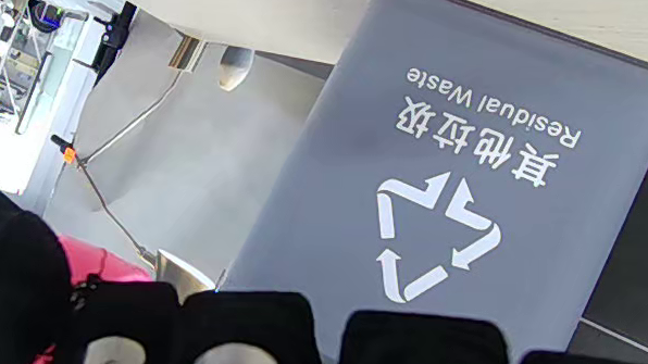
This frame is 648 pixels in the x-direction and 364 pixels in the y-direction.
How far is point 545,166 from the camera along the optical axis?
36.8cm

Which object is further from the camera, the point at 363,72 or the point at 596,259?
the point at 363,72

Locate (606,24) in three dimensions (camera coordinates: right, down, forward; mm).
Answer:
(147, -81, 343)

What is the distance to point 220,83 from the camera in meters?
0.969

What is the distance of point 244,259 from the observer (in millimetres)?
394

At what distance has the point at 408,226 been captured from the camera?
374 mm

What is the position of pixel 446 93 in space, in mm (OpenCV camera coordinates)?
(73, -52, 383)

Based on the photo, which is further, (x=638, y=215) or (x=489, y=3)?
(x=638, y=215)

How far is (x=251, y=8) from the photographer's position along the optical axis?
630 mm

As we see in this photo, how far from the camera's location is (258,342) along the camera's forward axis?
7.4 centimetres

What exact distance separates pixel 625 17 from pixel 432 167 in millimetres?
123

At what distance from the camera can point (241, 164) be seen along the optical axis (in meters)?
0.883

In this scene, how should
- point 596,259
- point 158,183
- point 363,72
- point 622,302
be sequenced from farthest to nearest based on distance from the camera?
point 158,183 > point 622,302 > point 363,72 > point 596,259

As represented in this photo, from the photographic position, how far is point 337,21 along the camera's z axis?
553 mm

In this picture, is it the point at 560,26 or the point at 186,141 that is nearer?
the point at 560,26

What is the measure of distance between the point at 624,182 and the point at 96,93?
972mm

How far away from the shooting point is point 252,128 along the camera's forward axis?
896mm

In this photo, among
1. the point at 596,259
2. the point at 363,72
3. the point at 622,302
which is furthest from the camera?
the point at 622,302

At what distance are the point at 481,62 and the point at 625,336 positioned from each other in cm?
25.2

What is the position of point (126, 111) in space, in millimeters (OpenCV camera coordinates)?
(-358, -126, 1059)

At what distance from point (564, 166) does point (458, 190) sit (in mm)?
61

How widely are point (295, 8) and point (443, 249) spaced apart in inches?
11.68

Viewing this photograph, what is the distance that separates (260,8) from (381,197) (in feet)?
1.041
